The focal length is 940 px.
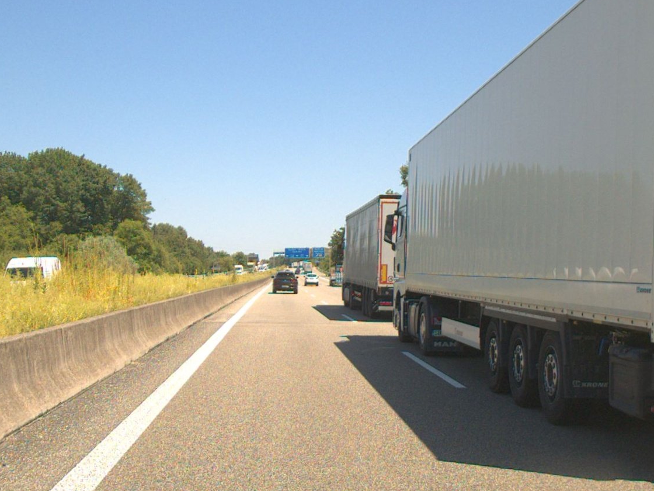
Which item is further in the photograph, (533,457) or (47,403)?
(47,403)

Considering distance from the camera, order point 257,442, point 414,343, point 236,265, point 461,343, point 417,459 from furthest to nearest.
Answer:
point 236,265
point 414,343
point 461,343
point 257,442
point 417,459

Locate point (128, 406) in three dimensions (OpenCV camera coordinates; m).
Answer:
(-2.28, 1.76, 10.71)

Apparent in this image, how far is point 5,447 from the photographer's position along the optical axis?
809cm

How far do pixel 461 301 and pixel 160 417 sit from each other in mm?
7995

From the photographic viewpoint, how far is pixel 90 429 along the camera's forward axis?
29.9 ft

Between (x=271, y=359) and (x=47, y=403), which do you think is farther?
(x=271, y=359)

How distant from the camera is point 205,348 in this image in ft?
62.8

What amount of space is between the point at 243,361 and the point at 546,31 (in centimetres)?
824

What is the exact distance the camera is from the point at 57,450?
7939mm

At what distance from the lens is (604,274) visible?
27.6 feet

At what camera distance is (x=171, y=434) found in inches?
351

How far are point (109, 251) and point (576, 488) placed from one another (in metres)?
15.4

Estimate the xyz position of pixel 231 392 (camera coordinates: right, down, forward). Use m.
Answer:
(-1.24, 1.82, 12.17)

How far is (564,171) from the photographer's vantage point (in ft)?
31.5

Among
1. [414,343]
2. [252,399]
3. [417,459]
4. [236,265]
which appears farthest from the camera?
[236,265]

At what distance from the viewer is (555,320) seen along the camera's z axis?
9.92 meters

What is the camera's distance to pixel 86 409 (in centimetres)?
1040

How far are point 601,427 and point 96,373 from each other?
715cm

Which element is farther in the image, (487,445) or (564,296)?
(564,296)

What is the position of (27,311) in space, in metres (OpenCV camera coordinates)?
(-3.78, 0.79, 11.80)

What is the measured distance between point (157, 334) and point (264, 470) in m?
12.7

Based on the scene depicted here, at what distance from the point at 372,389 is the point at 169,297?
13193 mm
